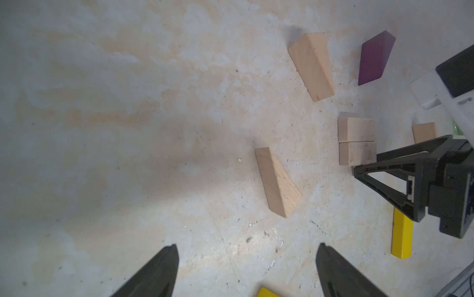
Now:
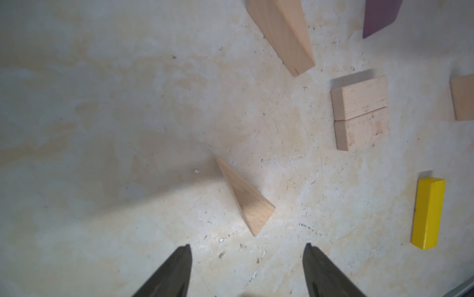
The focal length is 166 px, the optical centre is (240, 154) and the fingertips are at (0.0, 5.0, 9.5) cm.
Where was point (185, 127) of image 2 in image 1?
[237, 123]
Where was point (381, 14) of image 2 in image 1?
[371, 71]
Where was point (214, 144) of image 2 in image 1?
[255, 141]
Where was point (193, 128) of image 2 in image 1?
[242, 125]
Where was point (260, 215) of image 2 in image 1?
[292, 199]
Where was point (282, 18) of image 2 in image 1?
[315, 60]
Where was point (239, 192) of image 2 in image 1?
[280, 176]
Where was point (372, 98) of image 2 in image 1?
[366, 132]
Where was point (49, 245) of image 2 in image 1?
[111, 204]
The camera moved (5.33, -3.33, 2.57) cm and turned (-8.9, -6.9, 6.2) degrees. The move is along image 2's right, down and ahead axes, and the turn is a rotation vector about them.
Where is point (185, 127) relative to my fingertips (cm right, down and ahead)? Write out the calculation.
Same point in image 1: (237, 123)
Lens distortion: small
With the camera's turn undone = (237, 123) rotated by (8.9, 6.9, -6.2) degrees = (252, 95)
Parallax in x = 252 - 185 = 67 px
Pixels from centre = 252 - 240 = 12 px
Depth = (focal length * move right - pixels from centre * move ahead) / parallax = (166 * 5.33 - 12 * 2.57) / 67 = (884.78 - 30.84) / 67 = 853.94 / 67 = 12.7 cm
Right of the camera = (x - centre x) * depth / focal length = (185 - 240) * 12.7 / 166 = -4.2 cm
Down from the camera = (y - centre y) * depth / focal length = (127 - 154) * 12.7 / 166 = -2.1 cm
Offset = (right, down, depth) - fingertips = (-4.2, -2.1, 12.7) - (0.0, 5.0, 9.5) = (-4.2, -7.1, 3.2) cm
Would the fingertips close on that exact spot? no
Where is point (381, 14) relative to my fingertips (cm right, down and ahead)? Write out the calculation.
Same point in image 1: (371, 71)
Lens distortion: small
With the camera's turn undone = (371, 71) rotated by (8.9, 6.9, -6.2) degrees = (411, 4)
Parallax in x = 411 - 381 = 30 px
Pixels from centre = 411 - 240 = 171 px
Depth = (focal length * move right - pixels from centre * move ahead) / parallax = (166 * 5.33 - 171 * 2.57) / 30 = (884.78 - 439.47) / 30 = 445.31 / 30 = 14.8 cm
Right of the camera: about 12.5 cm
Down from the camera: about -11.7 cm
Offset = (right, down, depth) - fingertips = (12.5, -11.7, 14.8) - (0.0, 5.0, 9.5) = (12.5, -16.7, 5.3) cm
Would the fingertips close on that exact spot? no
